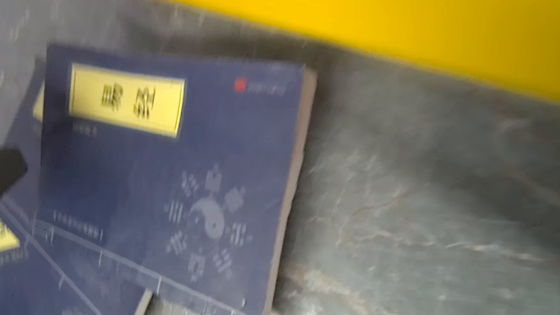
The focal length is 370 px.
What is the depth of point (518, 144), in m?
0.162
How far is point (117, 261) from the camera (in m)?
0.233
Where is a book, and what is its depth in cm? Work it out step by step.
Position in the image: (175, 138)
Opposite edges: (143, 286), (183, 57)
Size in the image = sqrt((183 - 143)^2 + (286 - 57)^2) = 232 px
True size ≈ 13.1 cm
Distance from the camera = focal length * true size / size in the image = 370 * 13.1 / 232 = 20.9 cm
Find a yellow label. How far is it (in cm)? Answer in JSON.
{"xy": [135, 102], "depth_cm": 24.0}
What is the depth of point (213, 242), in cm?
20.3
